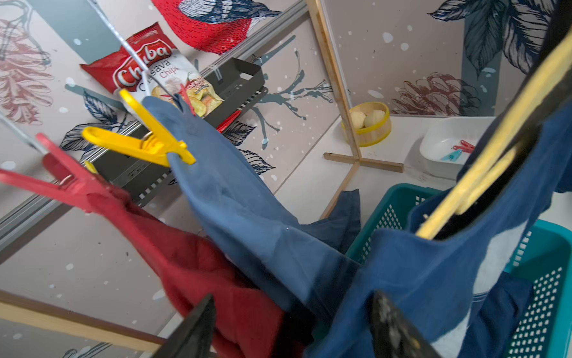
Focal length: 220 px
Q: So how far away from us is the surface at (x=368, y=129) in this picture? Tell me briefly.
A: The surface at (x=368, y=129) is at a depth of 70.2 centimeters.
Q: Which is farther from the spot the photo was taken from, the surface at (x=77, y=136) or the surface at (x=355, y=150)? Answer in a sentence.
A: Of the surface at (x=77, y=136) and the surface at (x=355, y=150), the camera is farther from the surface at (x=355, y=150).
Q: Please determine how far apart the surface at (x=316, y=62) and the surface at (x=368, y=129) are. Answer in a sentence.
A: Going straight from the surface at (x=316, y=62) to the surface at (x=368, y=129) covers 36.7 centimeters.
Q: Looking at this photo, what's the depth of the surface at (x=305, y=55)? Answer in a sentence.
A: The distance from the camera to the surface at (x=305, y=55) is 83.2 centimeters.
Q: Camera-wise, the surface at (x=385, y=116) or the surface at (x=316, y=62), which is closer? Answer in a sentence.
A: Of the surface at (x=385, y=116) and the surface at (x=316, y=62), nearest the camera position is the surface at (x=385, y=116).
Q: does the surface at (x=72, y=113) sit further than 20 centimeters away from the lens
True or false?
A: true
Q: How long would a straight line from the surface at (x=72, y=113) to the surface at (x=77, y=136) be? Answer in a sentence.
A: The surface at (x=77, y=136) lies at a distance from the surface at (x=72, y=113) of about 4.4 centimeters.
